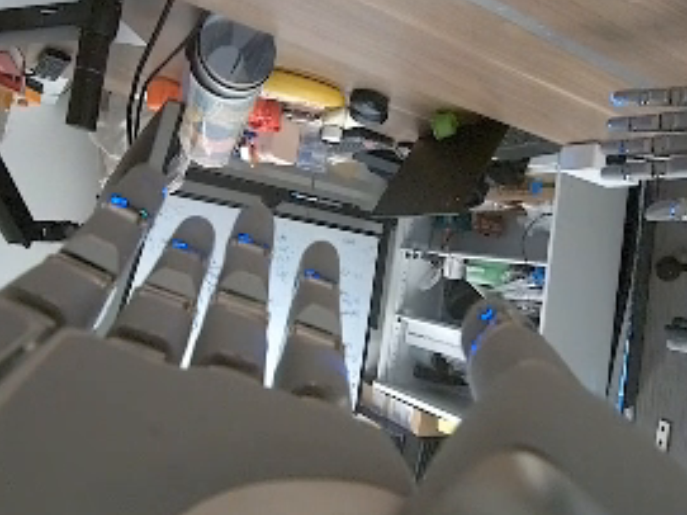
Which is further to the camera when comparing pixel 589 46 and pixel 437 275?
pixel 437 275

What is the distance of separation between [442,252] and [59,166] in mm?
1653

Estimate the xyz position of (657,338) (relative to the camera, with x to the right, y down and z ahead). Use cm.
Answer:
(122.2, 28.7, 221.0)

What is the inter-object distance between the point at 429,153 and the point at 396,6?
57.5 centimetres

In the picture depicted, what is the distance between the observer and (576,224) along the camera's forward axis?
7.043ft

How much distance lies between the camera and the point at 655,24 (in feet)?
1.797

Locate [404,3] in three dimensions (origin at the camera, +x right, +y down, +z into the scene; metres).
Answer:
(0.064, -0.248, 0.582)

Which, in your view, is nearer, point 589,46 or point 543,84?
point 589,46

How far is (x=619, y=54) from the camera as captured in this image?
626 mm

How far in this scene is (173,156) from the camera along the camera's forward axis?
742 millimetres

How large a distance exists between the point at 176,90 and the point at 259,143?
23.6 cm

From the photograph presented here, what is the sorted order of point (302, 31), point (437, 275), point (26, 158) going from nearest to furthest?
point (302, 31) < point (26, 158) < point (437, 275)

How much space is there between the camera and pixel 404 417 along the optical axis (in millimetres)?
2633

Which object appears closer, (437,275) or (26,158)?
(26,158)

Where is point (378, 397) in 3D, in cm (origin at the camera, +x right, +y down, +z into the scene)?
(16.9, 61.2, 271.6)

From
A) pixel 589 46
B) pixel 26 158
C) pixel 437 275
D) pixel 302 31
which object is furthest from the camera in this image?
pixel 437 275

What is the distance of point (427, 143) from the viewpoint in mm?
1188

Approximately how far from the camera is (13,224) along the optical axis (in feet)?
2.805

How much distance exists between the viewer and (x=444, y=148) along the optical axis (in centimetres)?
110.9

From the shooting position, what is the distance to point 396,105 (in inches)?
42.47

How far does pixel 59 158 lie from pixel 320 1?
187.4cm

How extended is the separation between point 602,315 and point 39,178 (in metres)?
2.248

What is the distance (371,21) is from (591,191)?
1.825 m
